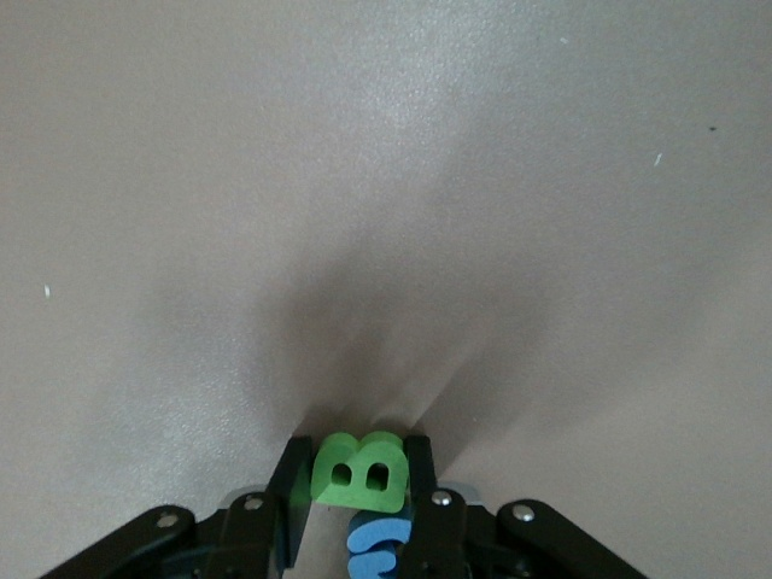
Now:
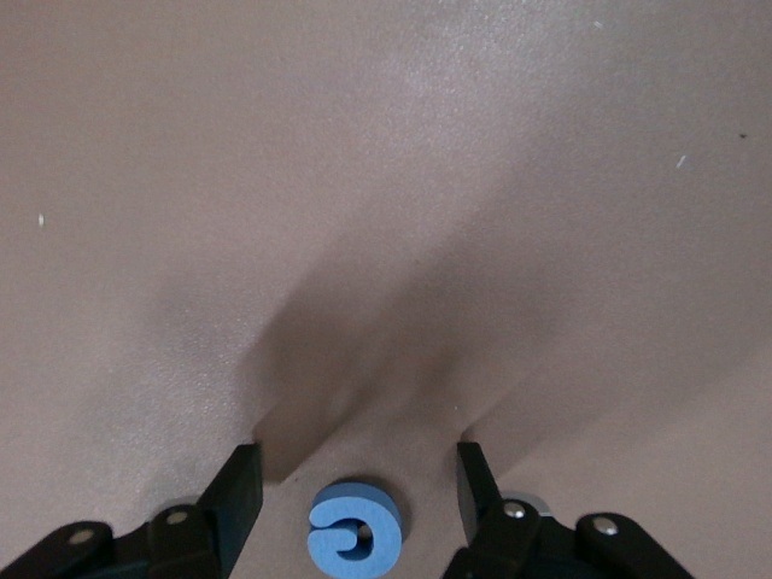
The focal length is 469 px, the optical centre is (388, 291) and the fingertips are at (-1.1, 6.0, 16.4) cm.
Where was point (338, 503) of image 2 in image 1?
[373, 527]
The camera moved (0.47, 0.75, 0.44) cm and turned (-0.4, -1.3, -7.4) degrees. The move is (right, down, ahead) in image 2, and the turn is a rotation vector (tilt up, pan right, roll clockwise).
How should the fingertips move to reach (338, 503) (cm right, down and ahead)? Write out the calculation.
Match in image 1: (373, 527)
Lens distortion: small
Corrected for the turn = (373, 527) rotated by (0.4, 1.3, 7.4) degrees = (354, 519)
Shift in x = 354 - 338 = 16 px
Pixels from centre = 354 - 388 = -34 px
Depth = (focal length * move right - pixels from centre * move ahead) / shift = (469 * 0.47 - (-34) * 0.44) / 16 = (220.43 - (-14.96)) / 16 = 235.39 / 16 = 14.7 cm
Right of the camera = (x - centre x) * depth / focal length = (338 - 388) * 14.7 / 469 = -1.6 cm
Down from the camera = (y - centre y) * depth / focal length = (503 - 291) * 14.7 / 469 = 6.6 cm
From the fingertips = (right, down, depth) - fingertips = (-1.6, 6.6, 14.7) - (-1.1, 6.0, 16.4) = (-0.5, 0.6, -1.7) cm
Is that point where the fingertips would close? yes
